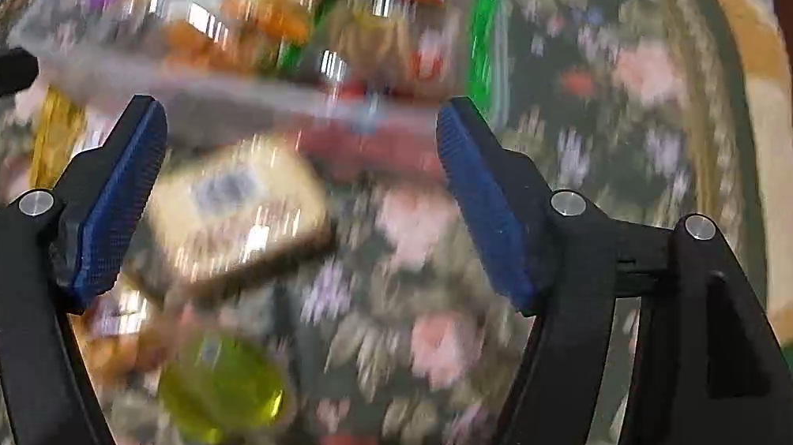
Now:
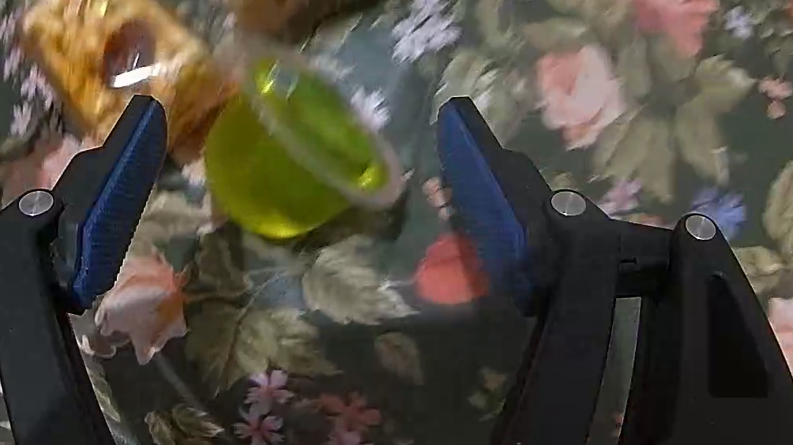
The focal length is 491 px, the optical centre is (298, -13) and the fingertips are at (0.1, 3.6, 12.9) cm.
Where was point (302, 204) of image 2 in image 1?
[225, 420]
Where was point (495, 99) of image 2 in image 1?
[374, 352]
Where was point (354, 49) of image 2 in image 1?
[269, 309]
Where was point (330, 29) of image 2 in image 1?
[252, 292]
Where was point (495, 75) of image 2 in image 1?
[377, 334]
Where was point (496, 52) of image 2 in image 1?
[380, 316]
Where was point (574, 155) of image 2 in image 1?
[438, 394]
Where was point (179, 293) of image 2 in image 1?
out of view
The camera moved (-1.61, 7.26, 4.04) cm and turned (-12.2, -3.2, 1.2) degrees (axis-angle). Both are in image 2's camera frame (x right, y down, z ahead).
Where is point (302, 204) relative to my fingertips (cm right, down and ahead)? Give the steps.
In image 1: (225, 420)
Lens distortion: too large to triangulate
Estimated depth ≈ 11.0 cm
Right of the camera ≈ 0.1 cm
Down from the camera ≈ 5.2 cm
Offset = (right, down, depth) - fingertips = (0.1, 5.2, 11.0) - (0.1, 3.6, 12.9) = (0.0, 1.6, -1.9) cm
Between the fingers? maybe
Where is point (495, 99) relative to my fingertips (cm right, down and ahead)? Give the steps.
In image 1: (374, 352)
Lens distortion: too large to triangulate
Estimated depth ≈ 13.2 cm
Right of the camera ≈ 5.7 cm
Down from the camera ≈ 3.3 cm
Offset = (right, down, depth) - fingertips = (5.7, 3.3, 13.2) - (0.1, 3.6, 12.9) = (5.6, -0.3, 0.3) cm
Between the fingers? no
